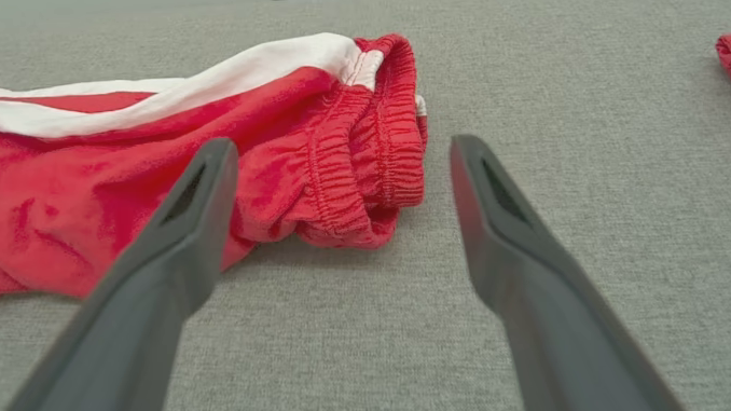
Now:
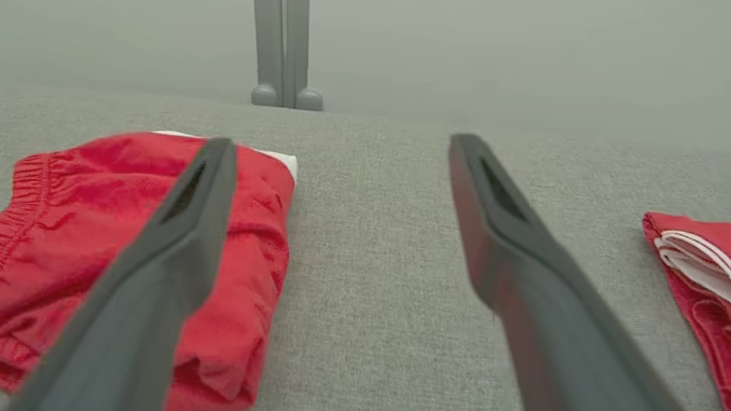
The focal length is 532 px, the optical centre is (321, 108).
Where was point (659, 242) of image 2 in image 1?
out of view
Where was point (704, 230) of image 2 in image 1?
out of view
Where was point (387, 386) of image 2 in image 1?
[457, 248]
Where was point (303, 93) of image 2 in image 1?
out of view
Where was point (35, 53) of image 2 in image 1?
out of view
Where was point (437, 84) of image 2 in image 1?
out of view
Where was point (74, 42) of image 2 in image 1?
out of view
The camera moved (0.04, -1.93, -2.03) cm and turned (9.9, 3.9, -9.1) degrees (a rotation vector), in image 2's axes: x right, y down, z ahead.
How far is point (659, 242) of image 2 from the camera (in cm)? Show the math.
Same point in image 1: out of view, so can't triangulate
Depth ≈ 31.1 cm
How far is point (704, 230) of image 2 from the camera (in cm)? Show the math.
Same point in image 1: out of view, so can't triangulate
Depth ≈ 30.3 cm
